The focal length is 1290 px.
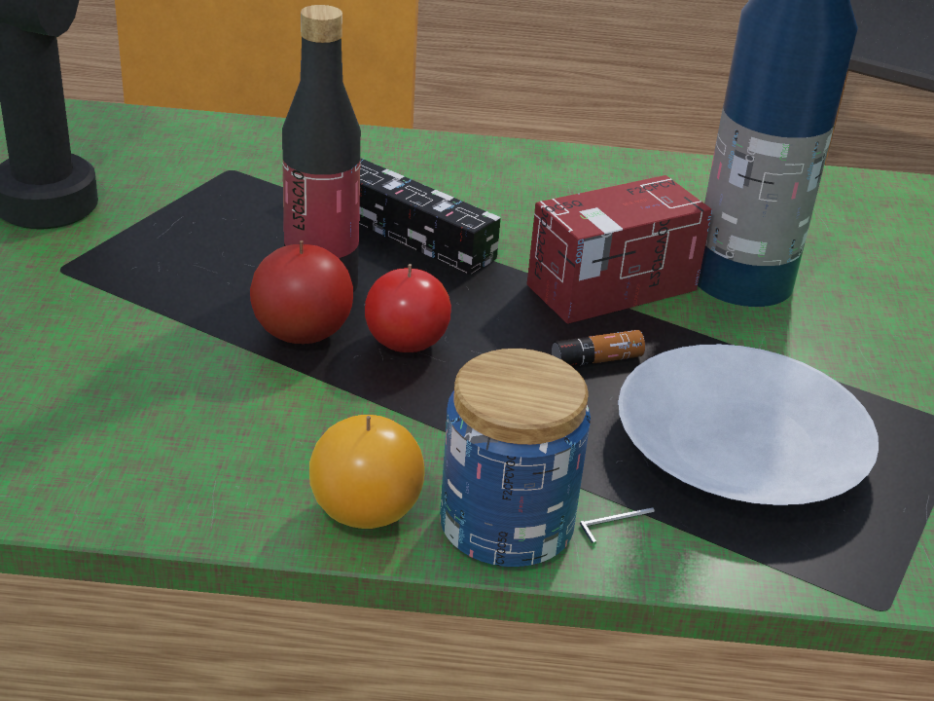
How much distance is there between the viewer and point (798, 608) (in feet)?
2.62

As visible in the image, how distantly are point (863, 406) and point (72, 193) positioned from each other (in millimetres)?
669

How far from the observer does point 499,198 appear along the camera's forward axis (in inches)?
47.68

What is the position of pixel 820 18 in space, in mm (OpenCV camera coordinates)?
(259, -243, 948)

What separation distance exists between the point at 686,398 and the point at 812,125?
23.4 centimetres

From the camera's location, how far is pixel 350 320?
1.03m

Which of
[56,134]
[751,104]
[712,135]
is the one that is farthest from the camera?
[712,135]

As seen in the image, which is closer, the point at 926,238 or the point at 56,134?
the point at 56,134

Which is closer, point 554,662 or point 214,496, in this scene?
point 214,496

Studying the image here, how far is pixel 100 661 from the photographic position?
5.423 feet

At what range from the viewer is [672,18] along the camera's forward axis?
3702 millimetres

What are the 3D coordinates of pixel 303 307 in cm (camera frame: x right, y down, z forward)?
(-12.0, -3.2, 95.0)

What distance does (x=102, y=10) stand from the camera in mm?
3471

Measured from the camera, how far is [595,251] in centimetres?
101.2

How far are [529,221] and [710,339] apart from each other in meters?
0.23

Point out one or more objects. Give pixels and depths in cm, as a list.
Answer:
- bottle (322,146): 96.6 cm
- jar (514,457): 75.4 cm

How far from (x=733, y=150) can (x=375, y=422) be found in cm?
39.4

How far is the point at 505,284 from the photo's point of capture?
1.08 meters
